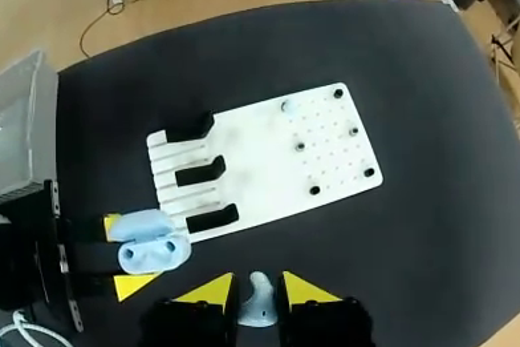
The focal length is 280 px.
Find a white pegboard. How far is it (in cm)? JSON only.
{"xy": [291, 146], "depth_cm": 36.9}
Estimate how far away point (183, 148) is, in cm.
36.5
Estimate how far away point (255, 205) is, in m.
0.35
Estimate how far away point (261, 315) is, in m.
0.09
